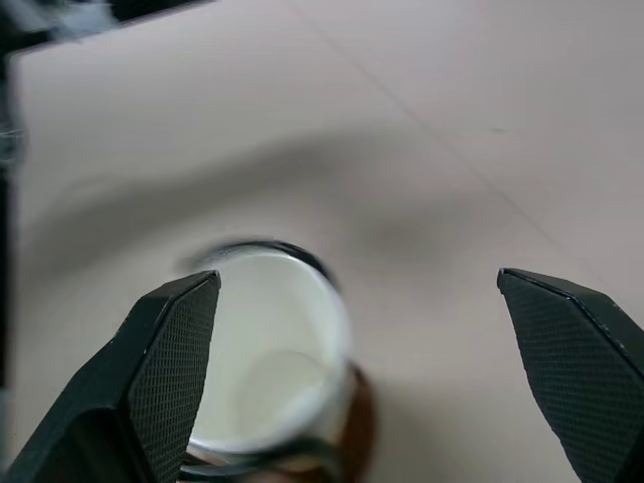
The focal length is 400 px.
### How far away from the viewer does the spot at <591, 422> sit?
68mm

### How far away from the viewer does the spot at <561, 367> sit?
77mm

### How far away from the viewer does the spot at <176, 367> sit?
74mm

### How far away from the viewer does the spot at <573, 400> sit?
73mm

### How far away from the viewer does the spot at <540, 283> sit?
86mm

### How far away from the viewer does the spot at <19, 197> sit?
389mm

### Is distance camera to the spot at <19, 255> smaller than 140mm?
no

